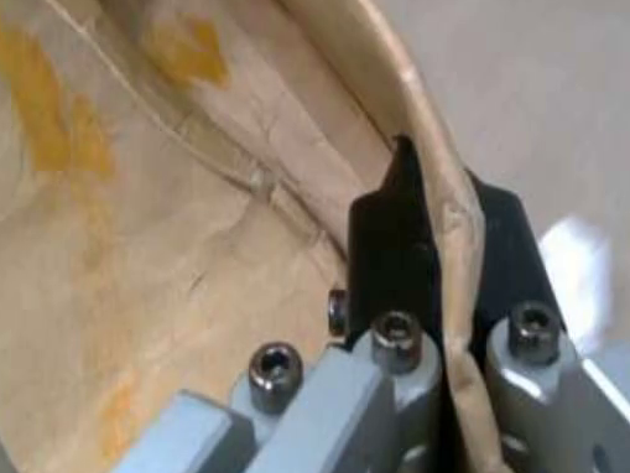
**Question:** Is the gap between the camera and the spot at x=456, y=37 smaller than 51 cm?
**Answer:** no

**Question:** Estimate depth: the spot at x=556, y=255.
**Answer:** 54.9 cm

**Question:** 200 cm — is the spot at x=608, y=58 closer than that to the camera?
**Answer:** yes

**Question:** I'd like the distance from the camera to the spot at x=498, y=82.
**Answer:** 83.2 cm

**Question:** So is the spot at x=526, y=103 further from the camera than 110 cm, would you say?
**Answer:** no

**Question:** The spot at x=619, y=299 and the spot at x=608, y=58: distance?
**Answer:** 46.1 cm

